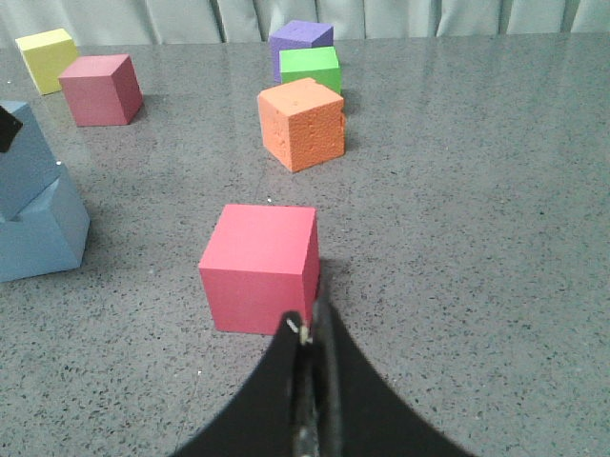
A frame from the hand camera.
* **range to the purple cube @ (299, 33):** 0.57 m
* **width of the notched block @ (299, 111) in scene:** 0.08 m
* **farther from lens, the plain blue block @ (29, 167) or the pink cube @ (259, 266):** the plain blue block
